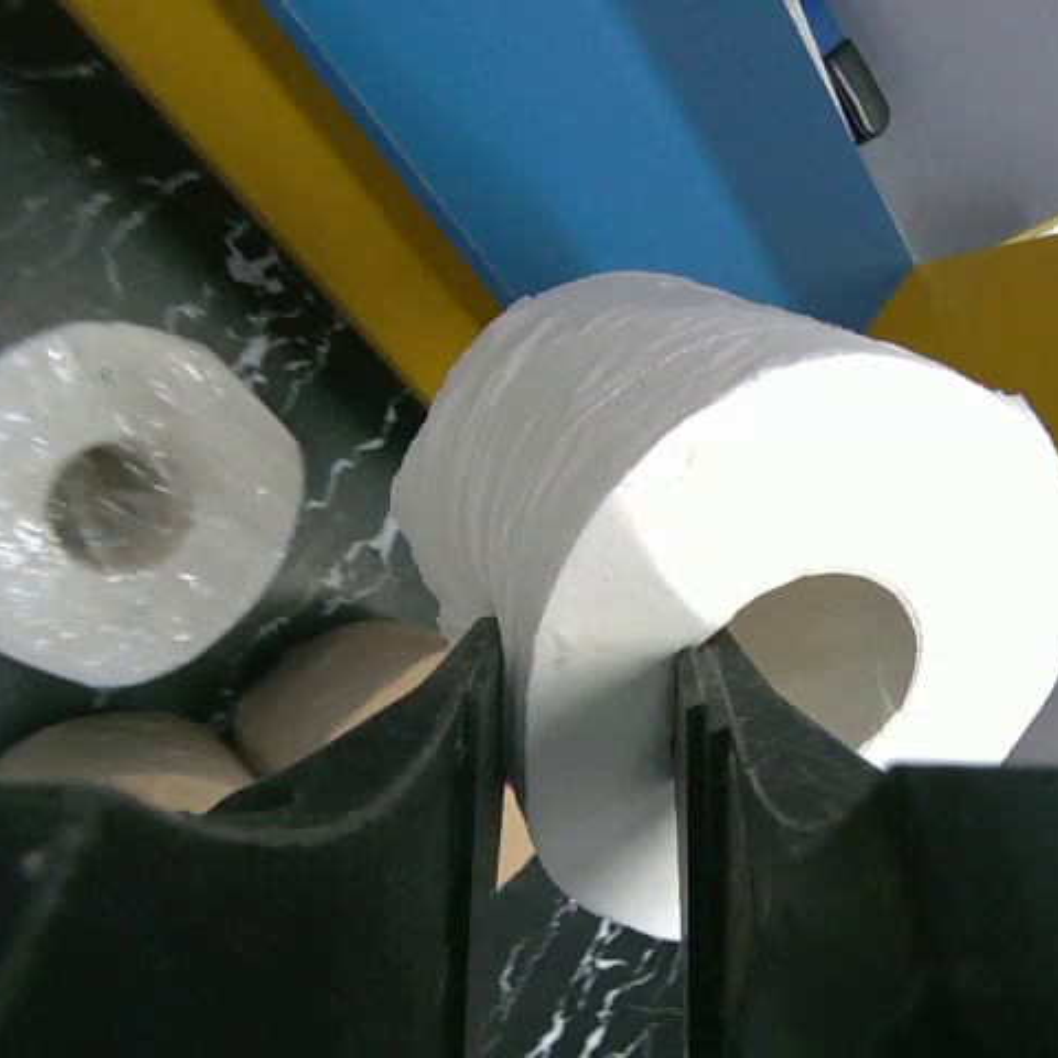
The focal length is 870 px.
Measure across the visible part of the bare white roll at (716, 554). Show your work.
True size ≈ 8.5 cm
Endpoints: (509, 666), (1006, 398)
Size in pixels = sqrt((1006 - 509)^2 + (666 - 398)^2) = 565 px
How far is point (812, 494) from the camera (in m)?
0.127
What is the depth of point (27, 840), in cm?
3.2
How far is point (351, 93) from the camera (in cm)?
26.8
